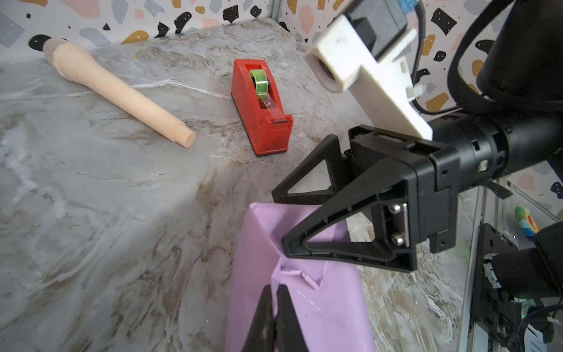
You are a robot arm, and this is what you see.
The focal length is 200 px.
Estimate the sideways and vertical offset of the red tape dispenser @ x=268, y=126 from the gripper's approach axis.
left: 1.0 cm and up: 3.2 cm
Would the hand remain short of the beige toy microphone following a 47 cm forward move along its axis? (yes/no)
no
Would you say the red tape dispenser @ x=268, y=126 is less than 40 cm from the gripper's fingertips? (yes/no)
yes
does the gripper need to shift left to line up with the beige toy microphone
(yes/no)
yes
